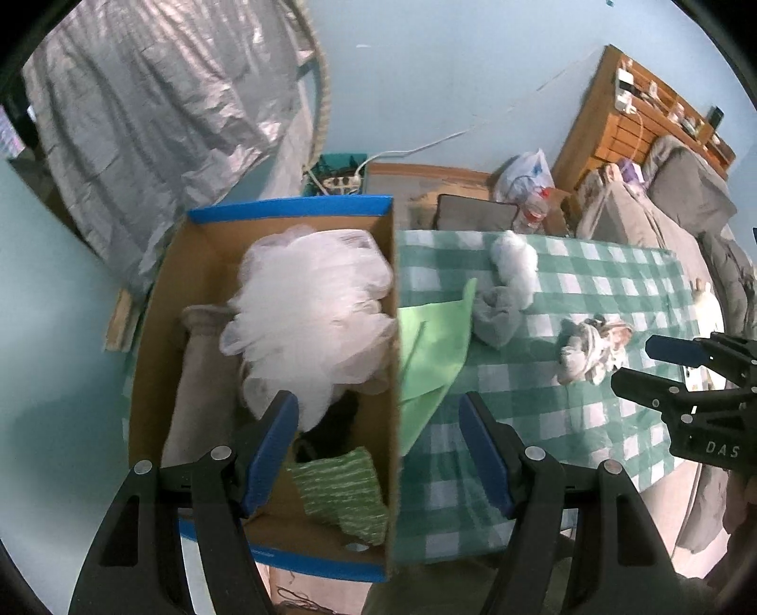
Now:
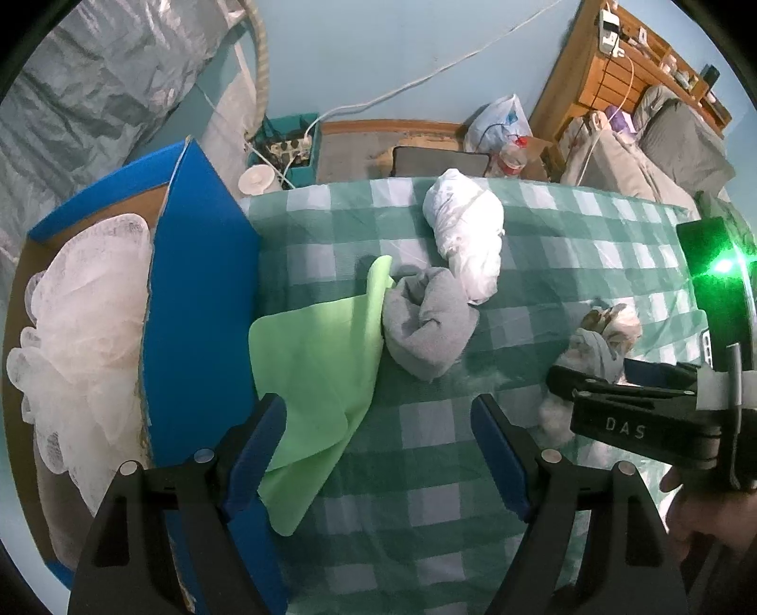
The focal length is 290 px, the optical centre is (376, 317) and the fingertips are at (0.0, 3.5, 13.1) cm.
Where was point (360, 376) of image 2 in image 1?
[461, 344]
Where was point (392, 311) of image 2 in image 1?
[478, 307]
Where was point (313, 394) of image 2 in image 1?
[429, 355]
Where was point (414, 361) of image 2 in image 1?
[491, 334]
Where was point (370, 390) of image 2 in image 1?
[465, 352]
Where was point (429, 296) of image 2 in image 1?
[500, 300]
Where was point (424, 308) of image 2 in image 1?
[497, 306]
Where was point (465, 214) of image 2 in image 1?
[517, 258]
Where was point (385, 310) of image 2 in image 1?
[474, 307]
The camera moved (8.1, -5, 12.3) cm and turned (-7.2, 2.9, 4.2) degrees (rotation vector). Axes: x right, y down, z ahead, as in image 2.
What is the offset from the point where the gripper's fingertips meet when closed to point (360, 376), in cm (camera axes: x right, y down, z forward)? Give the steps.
Match in image 1: (461, 344)
Lens distortion: small
Corrected for the turn = (461, 344) rotated by (7.2, -2.9, -4.2) degrees = (445, 302)
Parallax in x = 445 - 360 = 85 px
Pixels from centre = 445 - 376 = 69 px
Depth = (focal length * move right - pixels from centre * move ahead) / parallax = (290 * 8.1 - 69 * 12.3) / 85 = (2349 - 848.7) / 85 = 1500.3 / 85 = 17.7 cm
Right of the camera = (x - centre x) * depth / focal length = (360 - 376) * 17.7 / 290 = -1.0 cm
Down from the camera = (y - centre y) * depth / focal length = (376 - 317) * 17.7 / 290 = 3.6 cm
From the fingertips = (right, down, depth) - fingertips = (-1.0, 3.6, 17.7) - (0.0, 3.5, 13.1) = (-1.0, 0.1, 4.6) cm
Would closing now pinch that exact spot? no
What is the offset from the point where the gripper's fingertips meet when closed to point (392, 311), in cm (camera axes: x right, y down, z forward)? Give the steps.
Match in image 1: (478, 307)
Lens distortion: too large to triangulate
Depth by eye: about 16.9 cm
Right of the camera = (x - centre x) * depth / focal length = (392 - 376) * 16.9 / 290 = 0.9 cm
Down from the camera = (y - centre y) * depth / focal length = (311 - 317) * 16.9 / 290 = -0.3 cm
From the fingertips = (right, down, depth) - fingertips = (0.9, -0.3, 16.9) - (0.0, 3.5, 13.1) = (0.9, -3.8, 3.8) cm
Would closing now pinch that exact spot? no
